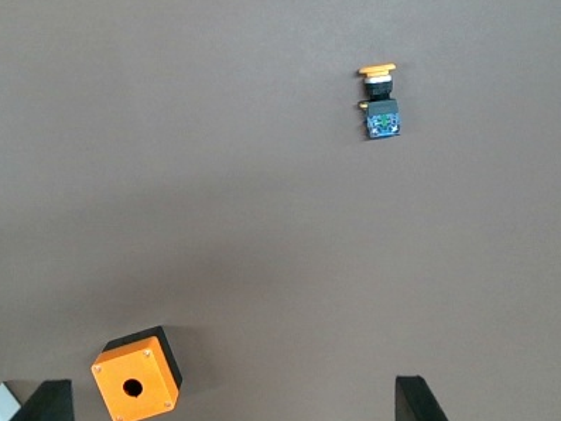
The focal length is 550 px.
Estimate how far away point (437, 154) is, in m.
0.617
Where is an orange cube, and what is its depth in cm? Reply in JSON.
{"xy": [139, 377], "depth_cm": 59.7}
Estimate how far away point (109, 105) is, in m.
0.612
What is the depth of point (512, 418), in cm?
66.7
